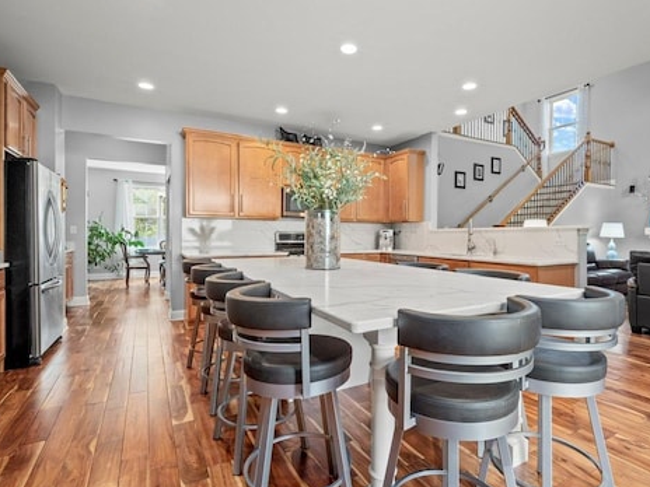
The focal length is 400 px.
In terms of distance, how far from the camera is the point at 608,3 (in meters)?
2.49

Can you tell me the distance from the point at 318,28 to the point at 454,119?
2847 mm

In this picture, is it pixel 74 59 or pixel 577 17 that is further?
pixel 74 59

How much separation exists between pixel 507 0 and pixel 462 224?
5.07 metres

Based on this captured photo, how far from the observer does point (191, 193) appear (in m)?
5.18

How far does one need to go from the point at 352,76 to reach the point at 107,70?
7.67ft

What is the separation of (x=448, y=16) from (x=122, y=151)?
632 centimetres

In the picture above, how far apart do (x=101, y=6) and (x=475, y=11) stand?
2556mm

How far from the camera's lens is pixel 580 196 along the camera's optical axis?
25.7 feet

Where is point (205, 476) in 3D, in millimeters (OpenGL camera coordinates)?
(-525, -1043, -1864)

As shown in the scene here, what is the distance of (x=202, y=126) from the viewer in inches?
215

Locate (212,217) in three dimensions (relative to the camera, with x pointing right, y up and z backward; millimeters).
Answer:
(-1463, 345, -5493)

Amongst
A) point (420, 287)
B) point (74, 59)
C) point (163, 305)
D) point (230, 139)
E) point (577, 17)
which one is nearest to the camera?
point (420, 287)

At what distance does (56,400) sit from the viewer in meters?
2.79

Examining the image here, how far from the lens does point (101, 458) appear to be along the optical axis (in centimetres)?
206

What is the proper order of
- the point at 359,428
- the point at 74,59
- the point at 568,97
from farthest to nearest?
1. the point at 568,97
2. the point at 74,59
3. the point at 359,428

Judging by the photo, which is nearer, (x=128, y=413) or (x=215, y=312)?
(x=215, y=312)

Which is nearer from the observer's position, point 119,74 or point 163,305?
point 119,74

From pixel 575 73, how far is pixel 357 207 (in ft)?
10.8

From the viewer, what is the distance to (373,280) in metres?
2.14

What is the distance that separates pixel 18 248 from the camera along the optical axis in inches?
137

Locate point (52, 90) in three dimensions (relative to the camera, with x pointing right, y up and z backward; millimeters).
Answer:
(-2868, 1635, -4572)

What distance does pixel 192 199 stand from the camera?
520cm
